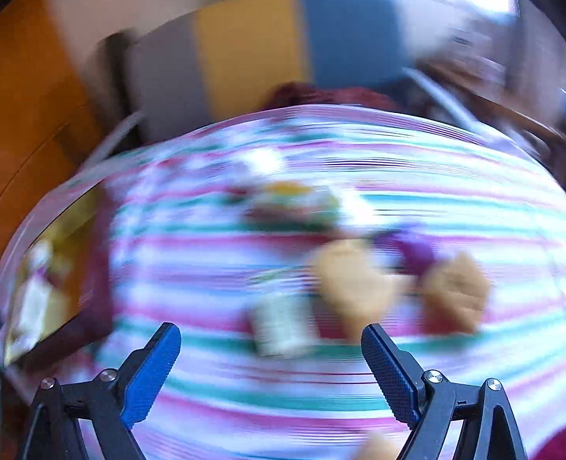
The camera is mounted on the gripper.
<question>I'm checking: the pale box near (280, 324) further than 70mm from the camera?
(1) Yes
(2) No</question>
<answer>1</answer>
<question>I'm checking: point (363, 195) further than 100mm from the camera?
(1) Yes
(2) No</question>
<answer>1</answer>
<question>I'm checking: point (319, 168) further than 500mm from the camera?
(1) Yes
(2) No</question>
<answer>2</answer>
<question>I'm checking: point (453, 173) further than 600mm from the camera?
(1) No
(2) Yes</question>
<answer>1</answer>
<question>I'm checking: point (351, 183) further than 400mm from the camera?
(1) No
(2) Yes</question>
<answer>1</answer>
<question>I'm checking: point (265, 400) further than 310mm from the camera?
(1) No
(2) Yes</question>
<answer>1</answer>
